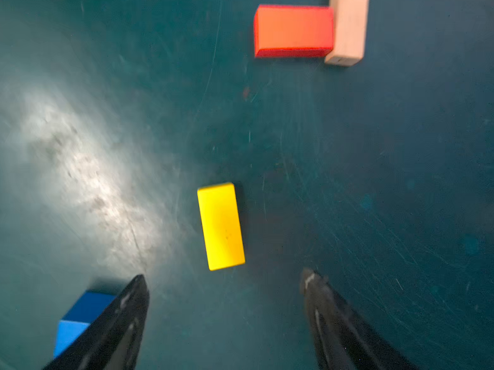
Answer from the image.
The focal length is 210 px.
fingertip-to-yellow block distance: 75 mm
